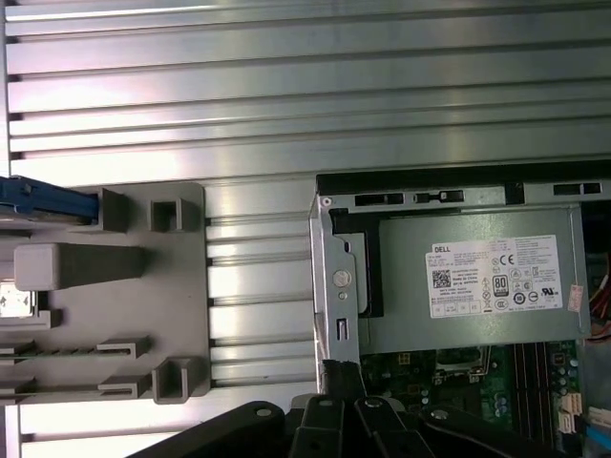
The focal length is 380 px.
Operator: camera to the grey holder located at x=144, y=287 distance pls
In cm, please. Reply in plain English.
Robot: Roughly 36.6 cm.
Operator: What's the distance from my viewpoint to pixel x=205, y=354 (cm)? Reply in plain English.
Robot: 36.5 cm, roughly.
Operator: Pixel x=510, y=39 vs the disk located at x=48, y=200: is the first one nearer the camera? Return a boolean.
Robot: false
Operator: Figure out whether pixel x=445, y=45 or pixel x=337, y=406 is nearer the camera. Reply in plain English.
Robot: Pixel x=337, y=406, it seems.
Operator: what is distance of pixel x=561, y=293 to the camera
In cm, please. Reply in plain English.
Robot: It's 21.6 cm away.
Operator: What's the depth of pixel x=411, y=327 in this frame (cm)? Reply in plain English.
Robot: Depth: 21.5 cm.
